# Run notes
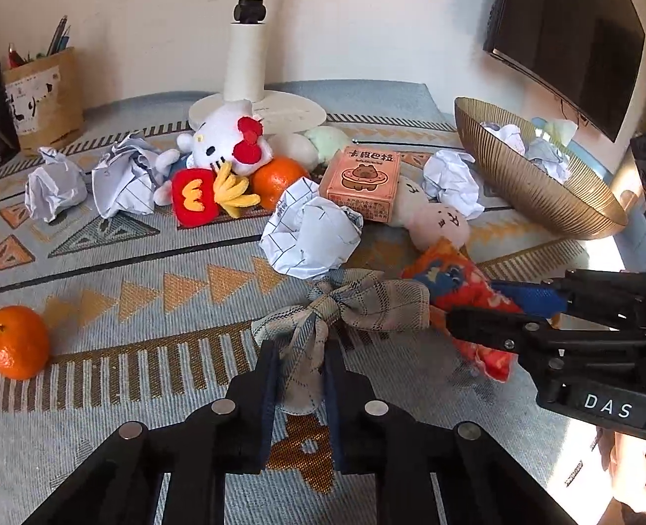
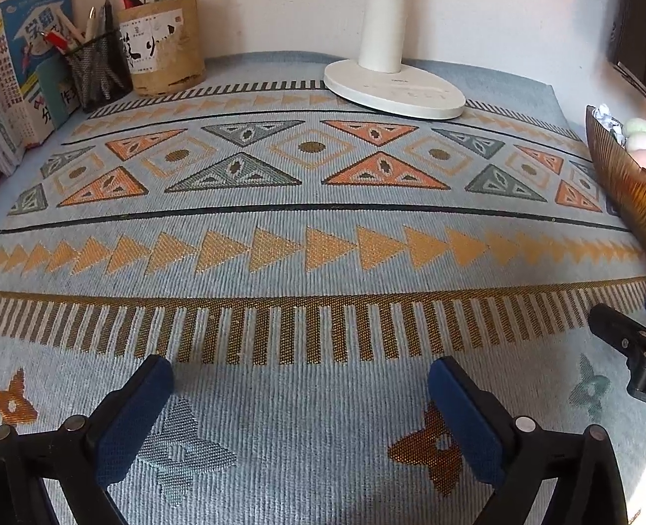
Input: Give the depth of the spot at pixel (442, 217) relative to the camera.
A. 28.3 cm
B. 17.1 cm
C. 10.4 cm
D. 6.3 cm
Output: B
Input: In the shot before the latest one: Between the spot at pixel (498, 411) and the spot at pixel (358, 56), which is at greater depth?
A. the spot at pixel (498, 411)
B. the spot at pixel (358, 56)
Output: B
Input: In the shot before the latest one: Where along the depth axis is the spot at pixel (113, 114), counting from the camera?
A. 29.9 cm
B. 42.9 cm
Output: A
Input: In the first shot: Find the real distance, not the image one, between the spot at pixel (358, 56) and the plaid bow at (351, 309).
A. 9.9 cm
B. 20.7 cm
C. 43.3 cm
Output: C
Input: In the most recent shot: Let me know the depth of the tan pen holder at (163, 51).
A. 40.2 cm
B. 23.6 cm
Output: B
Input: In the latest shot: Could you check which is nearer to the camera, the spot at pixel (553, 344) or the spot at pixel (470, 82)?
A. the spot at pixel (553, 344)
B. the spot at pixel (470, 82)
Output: A
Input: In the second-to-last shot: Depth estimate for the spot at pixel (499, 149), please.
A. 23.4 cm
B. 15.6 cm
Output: A
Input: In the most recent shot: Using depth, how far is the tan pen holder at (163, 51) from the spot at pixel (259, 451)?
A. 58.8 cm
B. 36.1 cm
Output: B
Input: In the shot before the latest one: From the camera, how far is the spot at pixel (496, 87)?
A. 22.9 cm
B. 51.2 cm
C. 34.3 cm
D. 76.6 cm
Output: B
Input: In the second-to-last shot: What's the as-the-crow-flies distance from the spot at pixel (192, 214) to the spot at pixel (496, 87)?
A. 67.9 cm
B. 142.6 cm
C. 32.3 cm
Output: A
